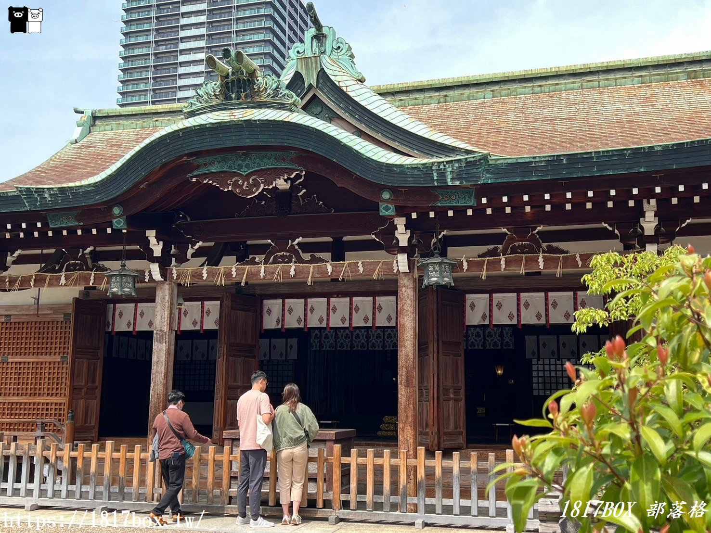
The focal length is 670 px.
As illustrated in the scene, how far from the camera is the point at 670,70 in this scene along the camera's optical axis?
12.5 m

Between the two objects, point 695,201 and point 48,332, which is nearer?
point 695,201

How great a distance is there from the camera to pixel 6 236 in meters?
10.9

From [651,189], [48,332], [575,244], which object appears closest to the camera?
[651,189]

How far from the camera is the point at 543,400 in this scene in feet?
51.6

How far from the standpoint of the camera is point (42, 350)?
11953mm

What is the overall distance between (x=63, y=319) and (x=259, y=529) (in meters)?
6.58

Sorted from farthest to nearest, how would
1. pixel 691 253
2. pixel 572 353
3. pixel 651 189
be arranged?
1. pixel 572 353
2. pixel 651 189
3. pixel 691 253

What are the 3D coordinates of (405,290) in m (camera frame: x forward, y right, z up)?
(8.95, 0.67, -0.32)

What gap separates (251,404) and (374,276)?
8.16 ft

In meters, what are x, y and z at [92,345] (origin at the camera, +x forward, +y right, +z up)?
(12.00, -4.69, -1.40)

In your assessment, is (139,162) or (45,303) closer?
(139,162)

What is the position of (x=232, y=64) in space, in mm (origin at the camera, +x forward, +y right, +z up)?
(8945, -1631, 2683)

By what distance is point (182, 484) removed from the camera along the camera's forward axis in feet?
25.6

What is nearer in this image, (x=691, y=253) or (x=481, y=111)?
(x=691, y=253)

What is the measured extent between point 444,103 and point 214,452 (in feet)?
28.6

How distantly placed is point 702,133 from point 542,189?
277 centimetres

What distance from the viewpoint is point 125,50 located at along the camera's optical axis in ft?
260

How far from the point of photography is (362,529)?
7391 millimetres

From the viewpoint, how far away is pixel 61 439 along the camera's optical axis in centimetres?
1141

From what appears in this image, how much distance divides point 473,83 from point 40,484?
10491mm

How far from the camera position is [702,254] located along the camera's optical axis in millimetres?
9320

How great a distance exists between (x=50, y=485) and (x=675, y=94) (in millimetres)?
11601
